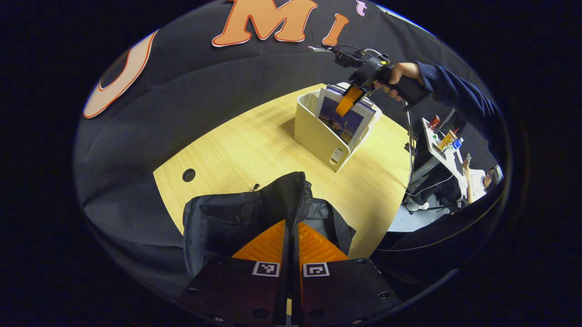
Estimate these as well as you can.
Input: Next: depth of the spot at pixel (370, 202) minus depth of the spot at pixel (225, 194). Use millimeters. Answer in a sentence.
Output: The gap is 66 millimeters.
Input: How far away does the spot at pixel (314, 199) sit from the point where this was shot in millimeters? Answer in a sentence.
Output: Its depth is about 384 millimeters.
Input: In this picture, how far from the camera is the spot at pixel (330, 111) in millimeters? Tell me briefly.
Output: Maybe 365 millimeters.
